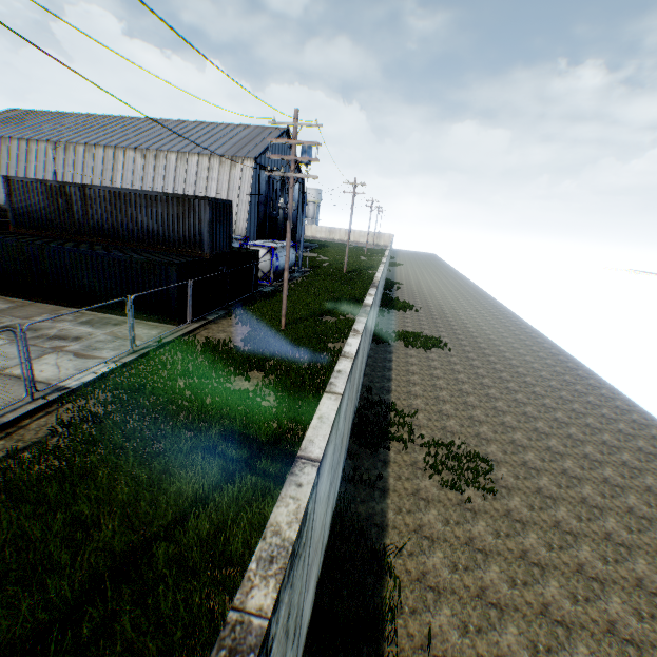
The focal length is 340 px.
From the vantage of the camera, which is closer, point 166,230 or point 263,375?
point 263,375

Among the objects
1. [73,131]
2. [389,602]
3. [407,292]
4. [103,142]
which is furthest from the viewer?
[73,131]

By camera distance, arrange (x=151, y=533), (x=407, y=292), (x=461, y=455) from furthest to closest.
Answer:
(x=407, y=292)
(x=461, y=455)
(x=151, y=533)

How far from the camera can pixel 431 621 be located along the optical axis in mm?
5280

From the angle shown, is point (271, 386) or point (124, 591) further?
point (271, 386)

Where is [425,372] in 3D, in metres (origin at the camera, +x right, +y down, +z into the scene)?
(4.14, 1.89, 14.38)

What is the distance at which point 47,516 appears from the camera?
18.7 feet

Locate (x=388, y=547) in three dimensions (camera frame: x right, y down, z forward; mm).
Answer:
(1145, 4163, 6407)

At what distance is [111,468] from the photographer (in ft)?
23.8

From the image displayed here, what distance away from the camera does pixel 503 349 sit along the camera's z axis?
18460 millimetres

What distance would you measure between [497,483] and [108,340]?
573 inches

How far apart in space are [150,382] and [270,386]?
158 inches

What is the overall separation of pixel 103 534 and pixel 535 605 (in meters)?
7.23

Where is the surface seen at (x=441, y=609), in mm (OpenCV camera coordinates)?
(1830, 4543, 5472)

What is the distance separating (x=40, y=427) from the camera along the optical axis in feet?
28.0

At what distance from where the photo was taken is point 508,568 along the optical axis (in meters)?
6.26

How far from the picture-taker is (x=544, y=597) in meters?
5.84

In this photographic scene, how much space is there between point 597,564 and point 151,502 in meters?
8.76

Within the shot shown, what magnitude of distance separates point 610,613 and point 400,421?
5803mm

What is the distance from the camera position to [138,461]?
7.42 metres

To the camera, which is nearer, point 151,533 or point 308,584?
point 308,584

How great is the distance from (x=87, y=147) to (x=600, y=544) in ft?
193

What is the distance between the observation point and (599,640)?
17.3 ft
